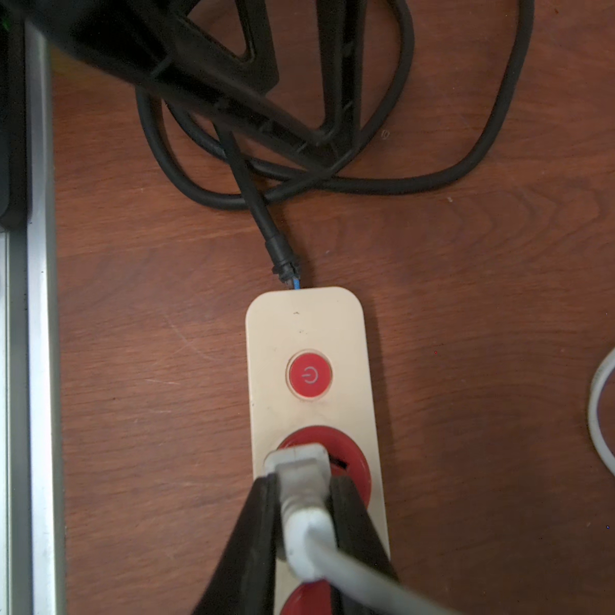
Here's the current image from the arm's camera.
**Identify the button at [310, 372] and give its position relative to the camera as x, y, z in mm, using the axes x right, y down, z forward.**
(1, 24, 125)

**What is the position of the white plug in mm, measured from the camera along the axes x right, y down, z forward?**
(-1, 41, 77)

